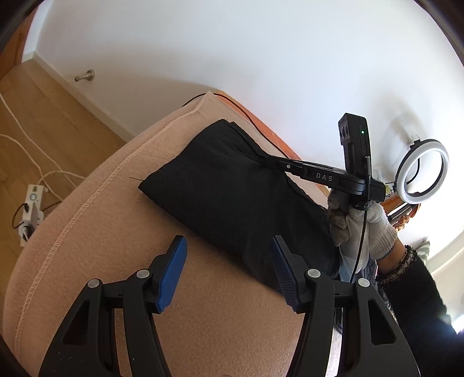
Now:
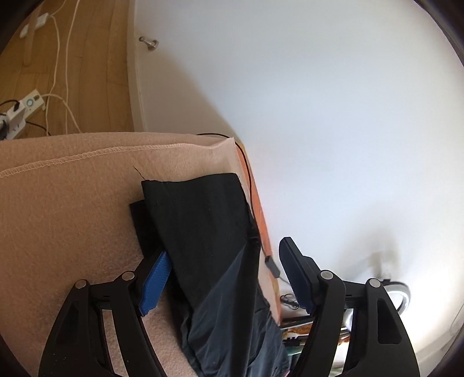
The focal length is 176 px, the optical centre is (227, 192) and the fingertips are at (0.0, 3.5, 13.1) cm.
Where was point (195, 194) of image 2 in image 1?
[196, 156]
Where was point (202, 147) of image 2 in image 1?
[189, 113]
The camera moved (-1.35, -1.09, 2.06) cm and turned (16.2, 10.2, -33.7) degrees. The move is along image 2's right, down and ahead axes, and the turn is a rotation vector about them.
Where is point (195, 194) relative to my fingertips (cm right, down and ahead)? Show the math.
Match in image 1: (196, 156)
Lens distortion: too large to triangulate
Estimated depth: about 14.9 cm
Right of the camera = (x - centre x) * depth / focal length = (195 - 227) * 14.9 / 176 = -2.7 cm
Down from the camera = (y - centre y) * depth / focal length = (194 - 192) * 14.9 / 176 = 0.2 cm
Offset = (right, down, depth) - fingertips = (-2.7, 0.2, 14.9) - (0.0, 3.5, 13.1) = (-2.7, -3.3, 1.8) cm
Between the fingers? no
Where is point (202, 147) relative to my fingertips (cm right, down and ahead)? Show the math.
Match in image 1: (189, 113)
Lens distortion: small
Without the rotation = (189, 113) rotated by (-16.2, -10.2, 33.7) degrees = (196, 148)
Parallax in x = 196 - 202 = -6 px, too small to triangulate
Estimated depth: about 19.7 cm
Right of the camera: about -2.8 cm
Down from the camera: about -5.2 cm
Offset = (right, down, depth) - fingertips = (-2.8, -5.2, 19.7) - (0.0, 3.5, 13.1) = (-2.8, -8.7, 6.6) cm
Between the fingers? no
